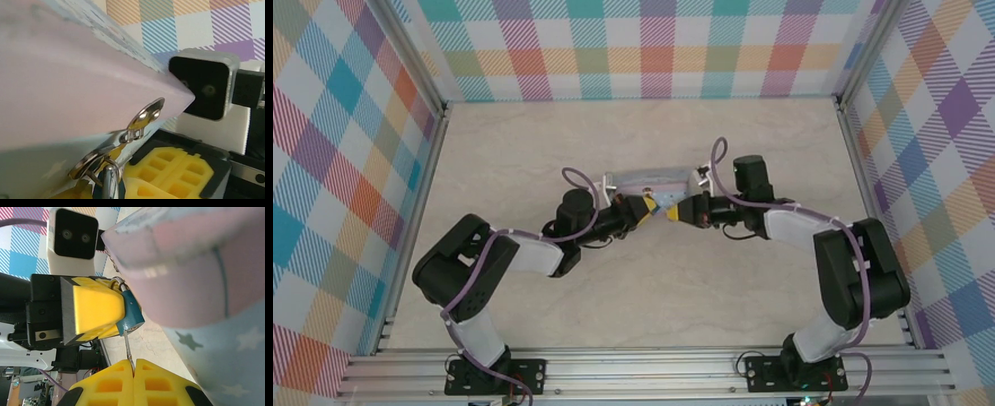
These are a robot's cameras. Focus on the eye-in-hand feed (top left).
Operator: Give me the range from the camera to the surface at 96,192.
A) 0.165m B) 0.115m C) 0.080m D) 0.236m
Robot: C
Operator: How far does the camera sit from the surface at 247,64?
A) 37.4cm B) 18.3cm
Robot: B
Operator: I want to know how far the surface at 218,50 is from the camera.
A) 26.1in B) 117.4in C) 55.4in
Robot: A
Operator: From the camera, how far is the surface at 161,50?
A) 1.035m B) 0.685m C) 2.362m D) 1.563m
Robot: B
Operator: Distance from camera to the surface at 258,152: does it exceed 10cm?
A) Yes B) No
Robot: A
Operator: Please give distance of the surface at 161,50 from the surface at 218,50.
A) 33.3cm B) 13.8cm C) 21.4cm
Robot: B
